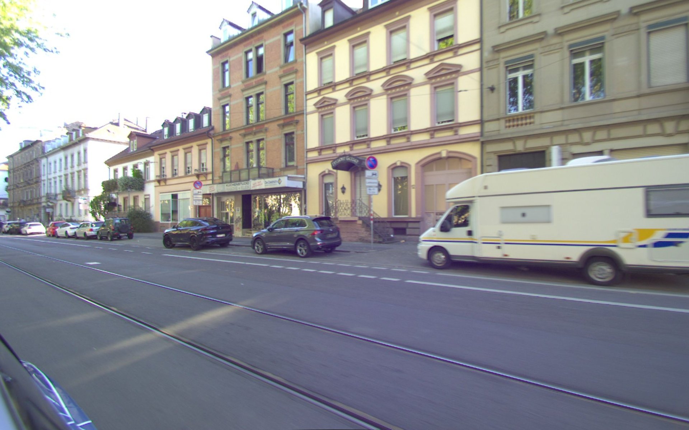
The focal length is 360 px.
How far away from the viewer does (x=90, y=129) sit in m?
50.5

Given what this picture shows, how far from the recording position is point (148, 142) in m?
39.9

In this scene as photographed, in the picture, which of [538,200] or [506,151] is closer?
[538,200]

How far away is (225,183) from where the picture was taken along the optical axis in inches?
1023

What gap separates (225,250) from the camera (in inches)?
753

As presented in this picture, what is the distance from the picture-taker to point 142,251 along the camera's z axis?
19241 millimetres

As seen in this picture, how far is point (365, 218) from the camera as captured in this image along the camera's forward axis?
62.9ft

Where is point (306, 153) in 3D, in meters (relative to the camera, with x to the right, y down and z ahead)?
(-2.06, -3.71, 22.69)

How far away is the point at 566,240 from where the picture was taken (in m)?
8.51

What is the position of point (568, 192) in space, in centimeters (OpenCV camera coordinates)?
(540, -48, 841)

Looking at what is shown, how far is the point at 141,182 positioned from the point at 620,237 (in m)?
39.6

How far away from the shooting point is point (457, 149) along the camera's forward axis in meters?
16.6

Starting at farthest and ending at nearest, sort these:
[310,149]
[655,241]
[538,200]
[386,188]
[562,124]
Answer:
[310,149] → [386,188] → [562,124] → [538,200] → [655,241]

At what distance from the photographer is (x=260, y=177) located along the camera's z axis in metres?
24.5

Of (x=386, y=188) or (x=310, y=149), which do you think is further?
(x=310, y=149)

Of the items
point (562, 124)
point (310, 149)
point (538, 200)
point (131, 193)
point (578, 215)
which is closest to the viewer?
point (578, 215)

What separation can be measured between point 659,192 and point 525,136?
25.3 feet

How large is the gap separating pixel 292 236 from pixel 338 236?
6.25 feet

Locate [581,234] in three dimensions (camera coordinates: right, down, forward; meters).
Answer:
(5.63, 0.47, 8.30)

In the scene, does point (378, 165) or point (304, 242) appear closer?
point (304, 242)

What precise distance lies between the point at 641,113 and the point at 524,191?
24.0ft

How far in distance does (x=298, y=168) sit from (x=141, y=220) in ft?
68.0

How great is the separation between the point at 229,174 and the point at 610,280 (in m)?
22.9
